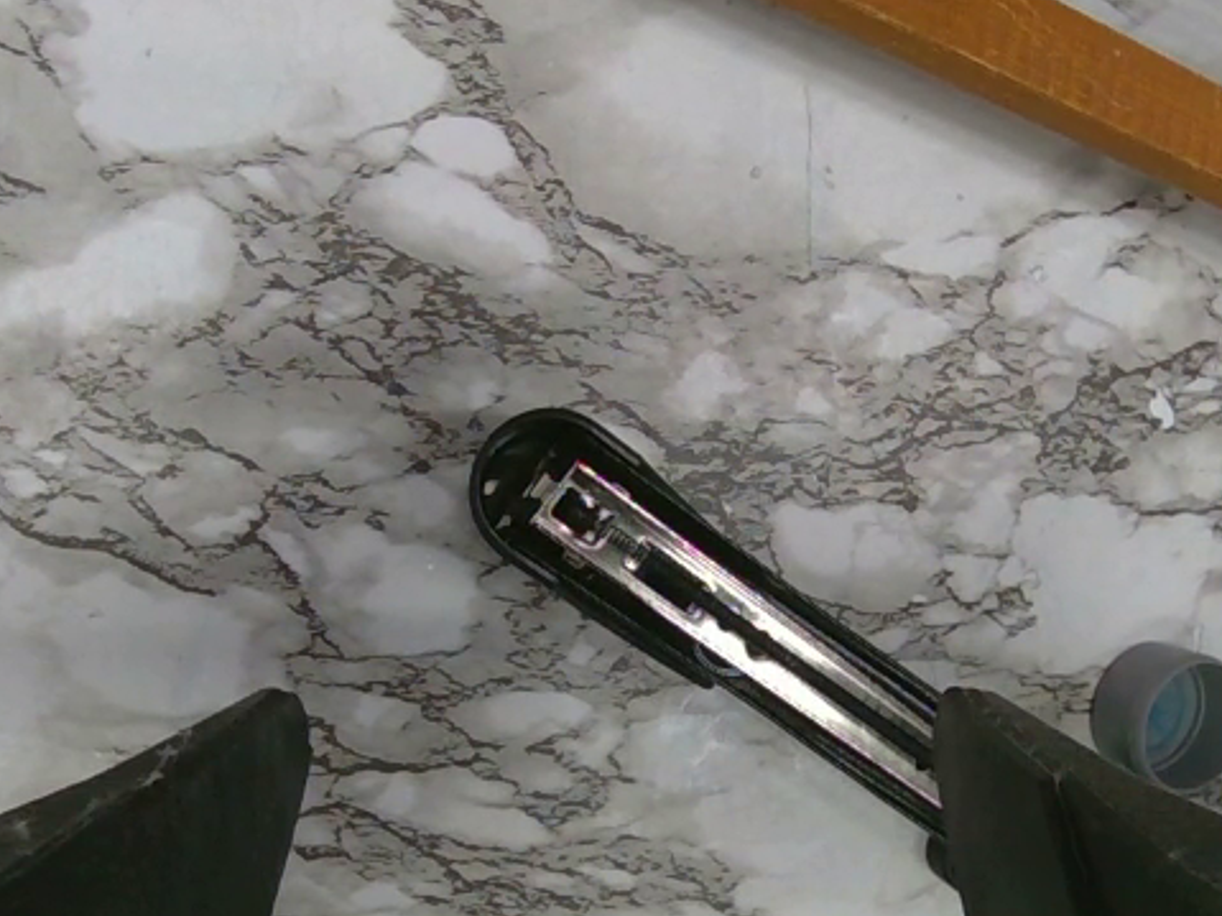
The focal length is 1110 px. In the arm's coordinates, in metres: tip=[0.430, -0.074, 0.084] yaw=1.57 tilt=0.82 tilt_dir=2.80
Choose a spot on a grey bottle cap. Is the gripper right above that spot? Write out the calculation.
Grey bottle cap: at (1167, 708)
Spot straight below the gripper: (519, 634)
Offset right in the image ~ 0.147 m
Offset up in the image ~ -0.024 m
Image right, in the arm's axes = (cos(yaw), sin(yaw)) = (cos(1.57), sin(1.57)) = (0.001, 1.000)
Image up, in the arm's axes = (-sin(yaw), cos(yaw)) = (-1.000, 0.001)
Move = offset right * image right + offset up * image up = 0.147 * (0.001, 1.000) + (-0.024) * (-1.000, 0.001) = (0.024, 0.147) m
Goal = tip + move = (0.430, -0.074) + (0.024, 0.147) = (0.454, 0.073) m
Length of the move = sqrt(0.024**2 + 0.147**2) = 0.149 m
Lined up (within 0.02 m)? 0.149 >= 0.02, so no
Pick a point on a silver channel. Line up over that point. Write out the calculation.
Silver channel: at (633, 534)
Spot straight below the gripper: (519, 634)
Offset right in the image ~ 0.018 m
Offset up in the image ~ 0.019 m
Image right, in the arm's axes = (cos(yaw), sin(yaw)) = (cos(1.57), sin(1.57)) = (0.001, 1.000)
Image up, in the arm's axes = (-sin(yaw), cos(yaw)) = (-1.000, 0.001)
Move = offset right * image right + offset up * image up = 0.018 * (0.001, 1.000) + 0.019 * (-1.000, 0.001) = (-0.019, 0.018) m
Goal = tip + move = (0.430, -0.074) + (-0.019, 0.018) = (0.411, -0.056) m
Length of the move = sqrt((-0.019)**2 + 0.018**2) = 0.026 m
Lined up before the move (within 0.02 m)? 0.026 >= 0.02, so no
